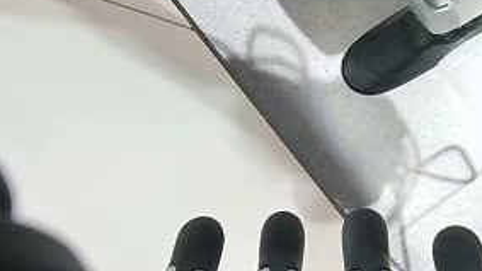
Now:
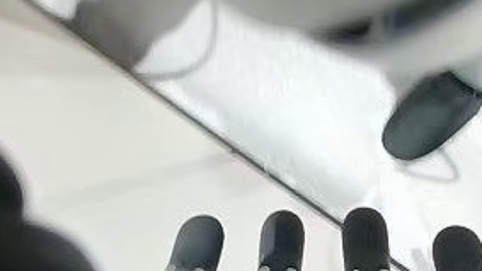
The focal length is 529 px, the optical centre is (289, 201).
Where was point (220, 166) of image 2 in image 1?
[180, 40]
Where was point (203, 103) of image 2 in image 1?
out of view
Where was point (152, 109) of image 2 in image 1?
out of view
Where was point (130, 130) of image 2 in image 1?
out of view
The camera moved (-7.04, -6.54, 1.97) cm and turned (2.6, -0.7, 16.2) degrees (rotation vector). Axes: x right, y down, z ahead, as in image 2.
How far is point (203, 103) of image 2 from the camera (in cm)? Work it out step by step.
Same point in image 1: out of view, so can't triangulate
Depth ~ 61.0 cm
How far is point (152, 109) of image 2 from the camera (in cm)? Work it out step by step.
Same point in image 1: out of view, so can't triangulate
Depth ~ 53.9 cm
